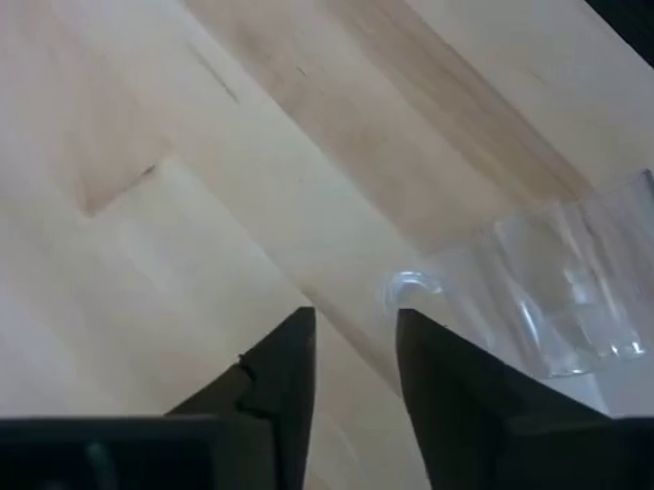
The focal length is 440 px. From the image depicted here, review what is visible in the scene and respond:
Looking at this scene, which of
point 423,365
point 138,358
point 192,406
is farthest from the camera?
point 138,358

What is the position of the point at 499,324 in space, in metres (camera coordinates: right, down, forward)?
(0.071, 0.033, 0.182)

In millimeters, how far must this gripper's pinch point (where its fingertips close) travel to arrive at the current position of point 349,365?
71

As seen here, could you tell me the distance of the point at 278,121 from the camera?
18.7cm

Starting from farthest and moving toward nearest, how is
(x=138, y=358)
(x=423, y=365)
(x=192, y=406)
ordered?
(x=138, y=358), (x=423, y=365), (x=192, y=406)

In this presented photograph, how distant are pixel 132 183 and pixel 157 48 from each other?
6.0 centimetres

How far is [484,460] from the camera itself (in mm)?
62

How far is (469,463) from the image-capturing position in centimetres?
6.7

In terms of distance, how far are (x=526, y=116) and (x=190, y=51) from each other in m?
0.150

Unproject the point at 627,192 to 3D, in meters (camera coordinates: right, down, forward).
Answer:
(0.131, -0.023, 0.195)

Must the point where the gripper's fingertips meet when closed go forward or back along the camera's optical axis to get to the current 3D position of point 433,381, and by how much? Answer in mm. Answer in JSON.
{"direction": "back", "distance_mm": 29}

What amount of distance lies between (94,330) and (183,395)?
4.3 centimetres

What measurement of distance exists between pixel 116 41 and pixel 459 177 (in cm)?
15.8

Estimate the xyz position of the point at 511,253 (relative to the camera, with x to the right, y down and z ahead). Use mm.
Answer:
(77, 4, 187)

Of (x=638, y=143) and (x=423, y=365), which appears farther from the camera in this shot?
(x=638, y=143)

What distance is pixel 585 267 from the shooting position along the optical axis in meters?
0.188

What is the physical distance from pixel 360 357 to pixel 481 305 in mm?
55

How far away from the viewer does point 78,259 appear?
173mm

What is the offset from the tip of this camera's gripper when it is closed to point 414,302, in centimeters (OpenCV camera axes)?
(2.8, 0.3, 7.1)

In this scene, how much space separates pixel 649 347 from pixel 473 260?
3.26 inches

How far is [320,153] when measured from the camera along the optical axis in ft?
0.612

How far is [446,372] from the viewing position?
74mm

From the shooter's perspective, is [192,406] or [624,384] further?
[624,384]

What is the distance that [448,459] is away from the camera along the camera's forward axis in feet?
0.246

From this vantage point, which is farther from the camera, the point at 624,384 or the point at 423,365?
the point at 624,384

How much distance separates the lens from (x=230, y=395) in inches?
2.49

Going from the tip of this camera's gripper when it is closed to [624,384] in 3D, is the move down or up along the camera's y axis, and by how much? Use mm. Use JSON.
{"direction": "down", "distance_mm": 38}
